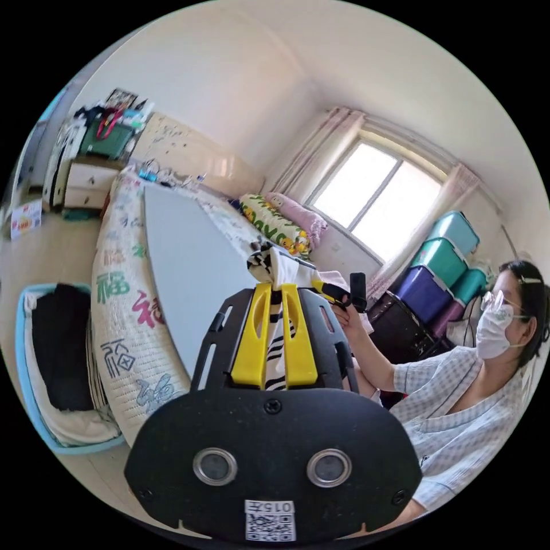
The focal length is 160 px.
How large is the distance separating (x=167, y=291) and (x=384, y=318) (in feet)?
5.76

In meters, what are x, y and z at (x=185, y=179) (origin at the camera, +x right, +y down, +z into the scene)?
(-1.144, -1.264, 1.549)

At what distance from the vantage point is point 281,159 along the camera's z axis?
2.71m

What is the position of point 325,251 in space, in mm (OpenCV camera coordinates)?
(760, -504, 2527)

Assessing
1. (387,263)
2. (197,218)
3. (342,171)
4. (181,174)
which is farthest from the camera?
(342,171)

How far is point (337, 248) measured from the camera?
2.42 metres

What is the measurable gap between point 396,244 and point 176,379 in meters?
2.86

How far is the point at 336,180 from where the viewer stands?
2.55m

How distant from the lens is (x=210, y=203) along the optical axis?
5.667ft

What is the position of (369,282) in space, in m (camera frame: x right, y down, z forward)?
(1.283, 0.000, 2.044)

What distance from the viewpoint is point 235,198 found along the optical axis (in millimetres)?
2809

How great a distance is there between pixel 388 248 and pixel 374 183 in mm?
1210

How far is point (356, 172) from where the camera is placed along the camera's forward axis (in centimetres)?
234.2

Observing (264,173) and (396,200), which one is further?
(264,173)

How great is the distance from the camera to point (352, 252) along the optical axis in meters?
2.31

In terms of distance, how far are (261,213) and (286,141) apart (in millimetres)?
1973

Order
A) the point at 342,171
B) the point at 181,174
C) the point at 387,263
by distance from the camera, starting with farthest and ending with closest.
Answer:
the point at 342,171, the point at 387,263, the point at 181,174

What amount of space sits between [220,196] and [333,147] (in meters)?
2.20

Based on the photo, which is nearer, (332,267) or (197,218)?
(197,218)

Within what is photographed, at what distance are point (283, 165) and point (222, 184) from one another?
1248 millimetres

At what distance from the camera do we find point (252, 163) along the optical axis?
253.7 cm

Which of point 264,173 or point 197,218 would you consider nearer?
point 197,218

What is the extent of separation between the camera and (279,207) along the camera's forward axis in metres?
2.23
